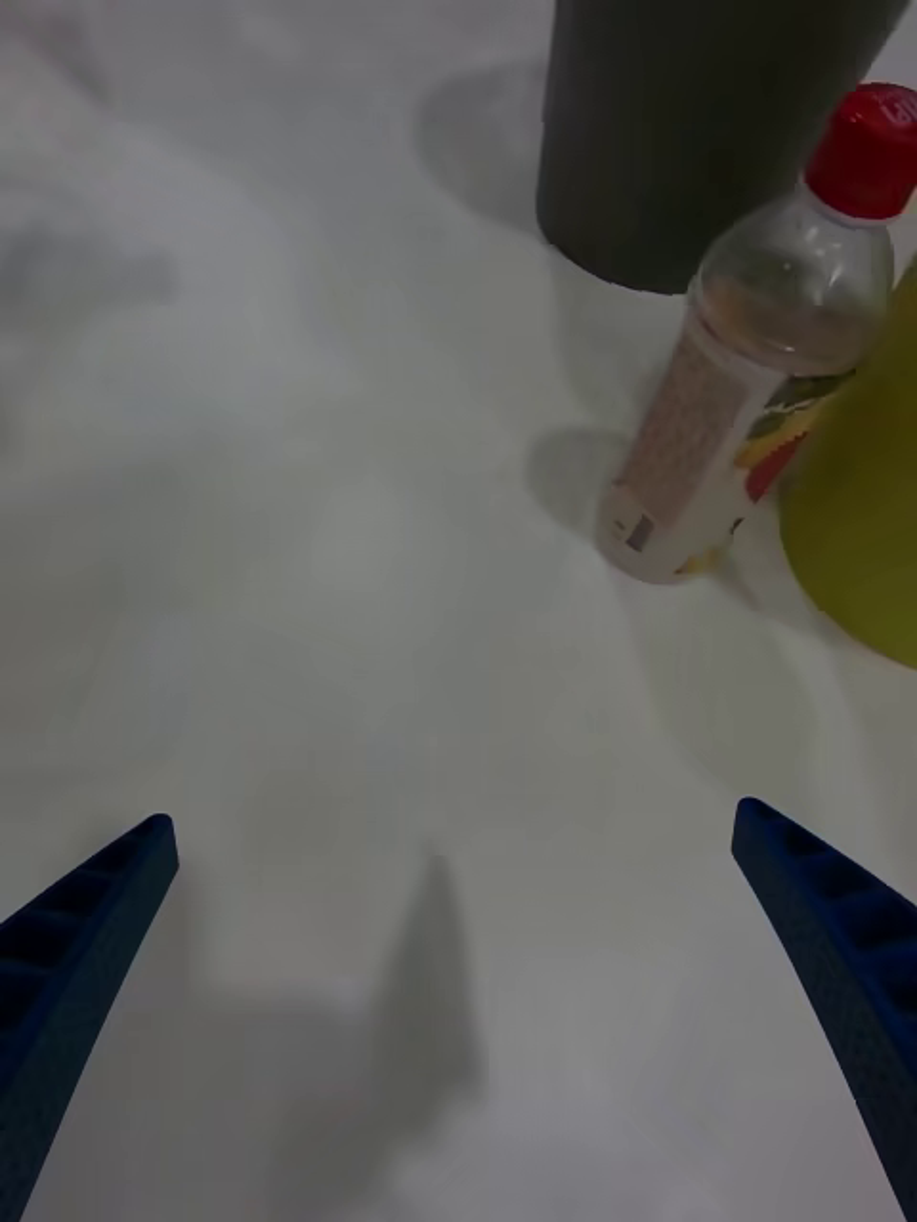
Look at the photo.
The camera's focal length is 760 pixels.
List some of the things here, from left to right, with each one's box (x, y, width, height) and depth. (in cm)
- dark gray container: [537, 0, 370, 292]; 38.5 cm
- plastic bottle with red cap: [596, 84, 321, 498]; 23.7 cm
- yellow container: [781, 262, 136, 406]; 33.9 cm

